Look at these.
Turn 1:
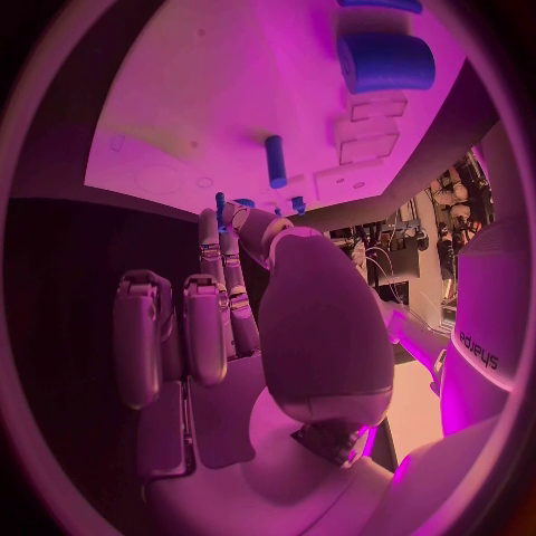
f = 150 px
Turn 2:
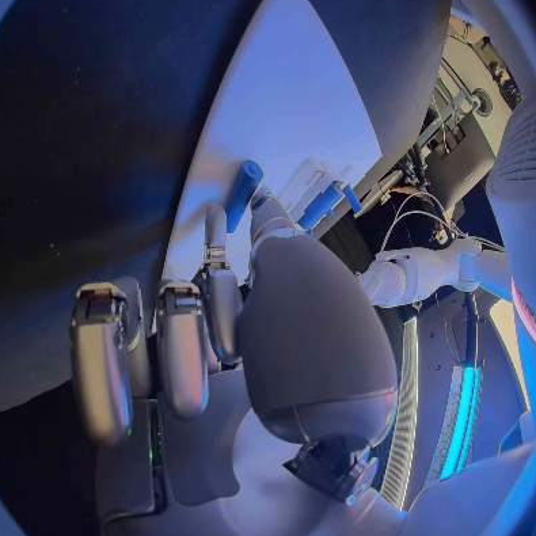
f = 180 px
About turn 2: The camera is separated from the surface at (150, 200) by 9 cm.
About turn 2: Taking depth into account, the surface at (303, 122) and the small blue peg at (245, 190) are 6 cm apart.
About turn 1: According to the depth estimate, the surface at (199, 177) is 17 cm from the camera.
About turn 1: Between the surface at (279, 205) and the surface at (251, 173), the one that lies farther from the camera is the surface at (279, 205).
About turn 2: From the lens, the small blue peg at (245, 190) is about 11 cm away.
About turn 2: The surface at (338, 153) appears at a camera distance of 19 cm.
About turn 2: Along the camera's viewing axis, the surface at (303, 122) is 11 cm out.
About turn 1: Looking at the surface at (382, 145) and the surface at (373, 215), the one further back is the surface at (373, 215).
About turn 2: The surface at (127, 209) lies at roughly 8 cm from the camera.
